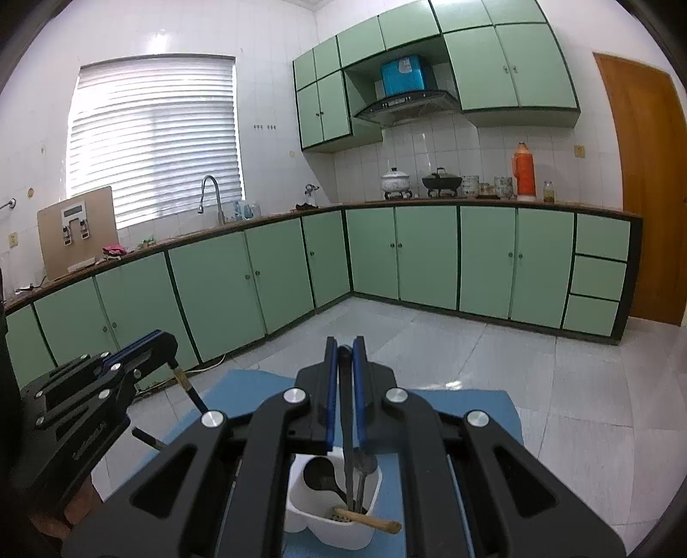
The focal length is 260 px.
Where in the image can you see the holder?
(333, 524)

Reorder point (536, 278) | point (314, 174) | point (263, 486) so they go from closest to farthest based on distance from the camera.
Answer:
point (263, 486), point (536, 278), point (314, 174)

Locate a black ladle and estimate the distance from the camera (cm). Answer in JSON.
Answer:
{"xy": [320, 474], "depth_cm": 19.4}

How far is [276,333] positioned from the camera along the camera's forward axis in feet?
5.813

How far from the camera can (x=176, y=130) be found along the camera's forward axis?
1422 mm

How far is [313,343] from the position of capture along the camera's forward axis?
1.612m

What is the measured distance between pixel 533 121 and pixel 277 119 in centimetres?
211.6

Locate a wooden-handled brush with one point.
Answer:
(367, 520)

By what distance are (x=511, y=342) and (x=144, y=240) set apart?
7.710 feet

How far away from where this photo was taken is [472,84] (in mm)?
1143

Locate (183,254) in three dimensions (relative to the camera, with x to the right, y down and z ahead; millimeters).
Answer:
(-860, -145, 1210)

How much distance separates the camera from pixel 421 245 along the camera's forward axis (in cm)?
171.5

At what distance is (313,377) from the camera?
3.74 inches

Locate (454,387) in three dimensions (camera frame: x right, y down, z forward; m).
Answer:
(0.505, 0.488, 1.072)

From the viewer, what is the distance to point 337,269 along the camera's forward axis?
2112 millimetres

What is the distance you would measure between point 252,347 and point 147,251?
0.904 m

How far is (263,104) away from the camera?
189.9 cm

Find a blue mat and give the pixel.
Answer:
[464,408]

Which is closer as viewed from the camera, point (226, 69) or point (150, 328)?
point (150, 328)

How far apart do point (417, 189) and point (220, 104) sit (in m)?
1.841

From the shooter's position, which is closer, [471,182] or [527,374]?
[527,374]
